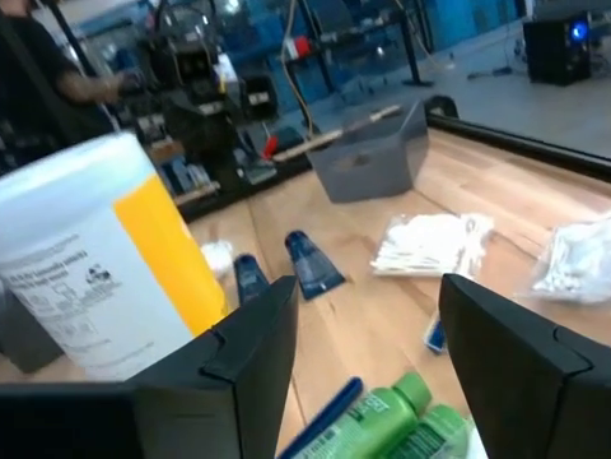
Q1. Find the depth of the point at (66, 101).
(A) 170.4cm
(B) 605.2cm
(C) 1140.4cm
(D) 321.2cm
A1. A

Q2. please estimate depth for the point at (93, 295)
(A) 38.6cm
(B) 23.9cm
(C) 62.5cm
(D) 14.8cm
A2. B

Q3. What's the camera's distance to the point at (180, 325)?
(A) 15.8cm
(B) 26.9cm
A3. B

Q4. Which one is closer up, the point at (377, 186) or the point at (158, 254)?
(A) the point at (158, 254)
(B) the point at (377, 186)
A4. A

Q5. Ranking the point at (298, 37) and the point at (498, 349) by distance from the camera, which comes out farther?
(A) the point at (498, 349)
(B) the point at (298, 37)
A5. B

